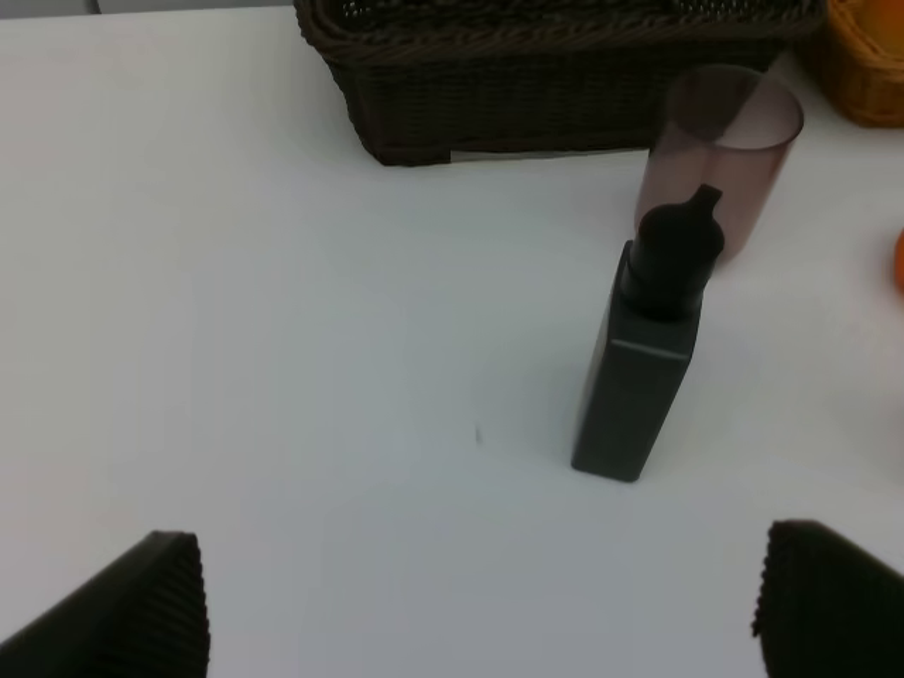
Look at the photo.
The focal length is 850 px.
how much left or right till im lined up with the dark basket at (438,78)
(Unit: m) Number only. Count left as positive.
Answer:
0.013
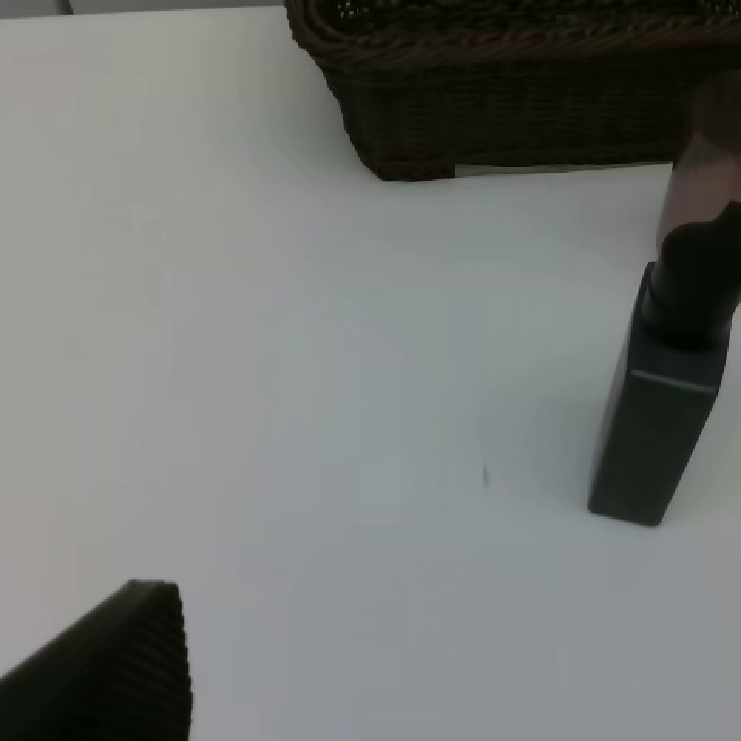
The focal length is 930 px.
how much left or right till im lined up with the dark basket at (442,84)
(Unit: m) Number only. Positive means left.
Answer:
0.013
